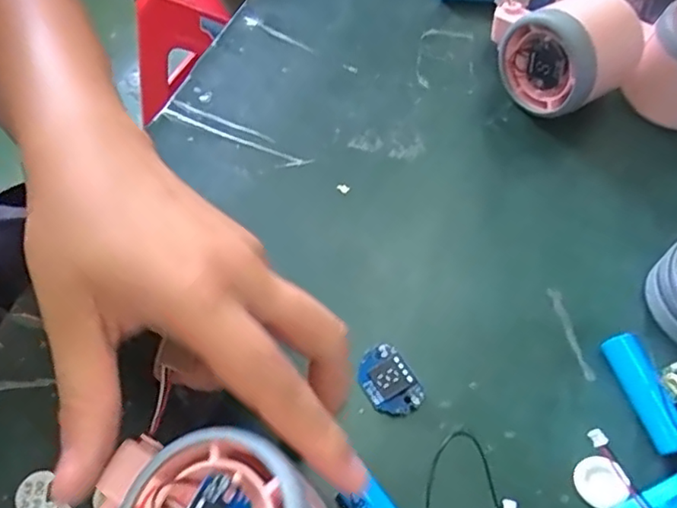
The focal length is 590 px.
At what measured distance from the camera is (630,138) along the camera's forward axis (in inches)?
13.96

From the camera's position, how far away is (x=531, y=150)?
1.110 feet

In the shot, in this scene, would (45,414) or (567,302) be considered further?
(567,302)

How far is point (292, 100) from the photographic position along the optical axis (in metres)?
0.33

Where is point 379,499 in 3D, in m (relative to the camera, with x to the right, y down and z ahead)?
(0.015, 0.090, 0.223)

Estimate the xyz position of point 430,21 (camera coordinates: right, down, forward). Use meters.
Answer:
(0.059, -0.150, 0.378)

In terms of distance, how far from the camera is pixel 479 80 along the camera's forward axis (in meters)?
0.36

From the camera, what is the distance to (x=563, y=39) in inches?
12.07

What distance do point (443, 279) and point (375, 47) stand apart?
0.16m

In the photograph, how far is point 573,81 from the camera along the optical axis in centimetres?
31.3

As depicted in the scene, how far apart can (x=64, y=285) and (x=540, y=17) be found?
272mm

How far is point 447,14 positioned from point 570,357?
234 millimetres

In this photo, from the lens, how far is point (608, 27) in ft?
1.12

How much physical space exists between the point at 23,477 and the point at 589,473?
22.0 cm

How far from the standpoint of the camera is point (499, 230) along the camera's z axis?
30.9cm

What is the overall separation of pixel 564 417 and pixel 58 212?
0.22 m

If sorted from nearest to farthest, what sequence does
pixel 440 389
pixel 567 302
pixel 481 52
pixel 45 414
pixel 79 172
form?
pixel 79 172, pixel 45 414, pixel 440 389, pixel 567 302, pixel 481 52

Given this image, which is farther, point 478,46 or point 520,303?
point 478,46

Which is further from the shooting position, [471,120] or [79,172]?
[471,120]

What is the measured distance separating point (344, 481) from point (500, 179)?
198mm

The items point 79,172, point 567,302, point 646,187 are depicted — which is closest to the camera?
point 79,172

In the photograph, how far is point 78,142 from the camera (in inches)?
8.27

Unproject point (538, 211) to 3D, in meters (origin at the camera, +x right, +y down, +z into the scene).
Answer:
(0.105, -0.023, 0.318)
